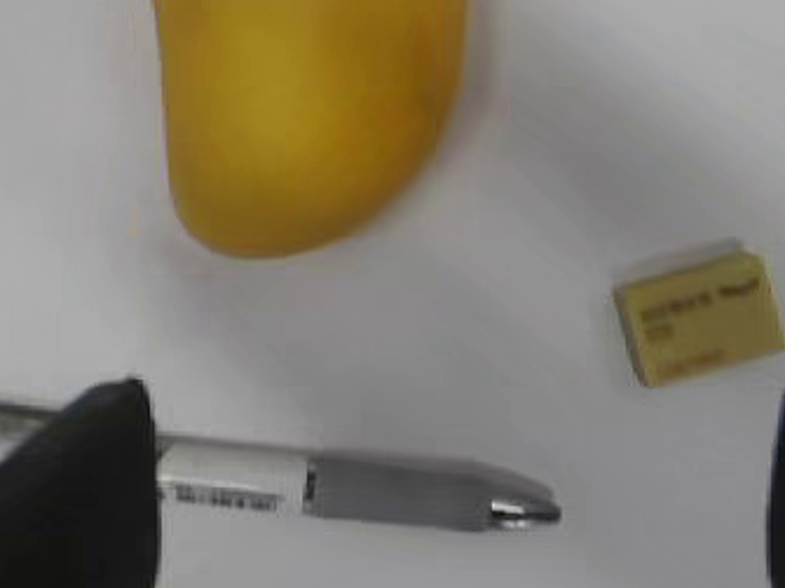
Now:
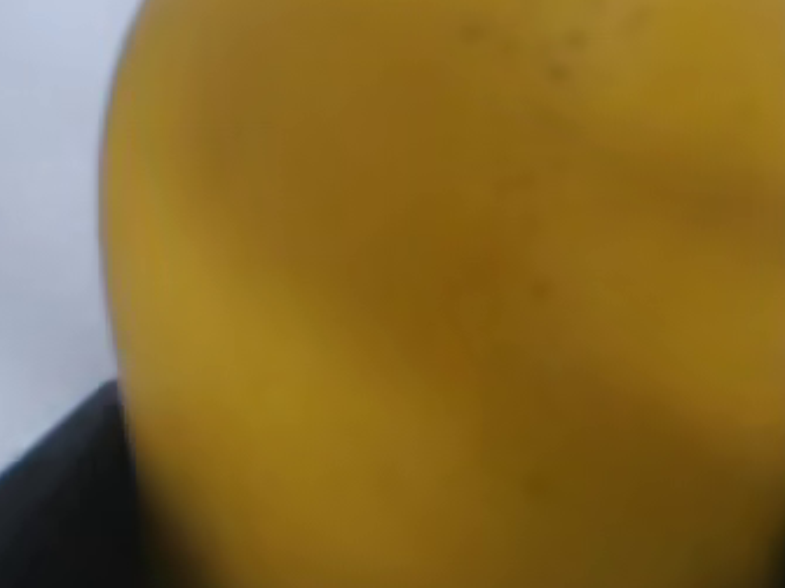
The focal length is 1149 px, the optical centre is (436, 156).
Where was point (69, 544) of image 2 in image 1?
on the gripper
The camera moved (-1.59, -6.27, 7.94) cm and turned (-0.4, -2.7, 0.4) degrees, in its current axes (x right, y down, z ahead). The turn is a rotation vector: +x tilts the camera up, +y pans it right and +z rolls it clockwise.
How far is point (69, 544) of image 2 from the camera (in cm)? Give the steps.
In image 1: it moves with the camera, so can't triangulate
Estimated depth ≈ 9.2 cm
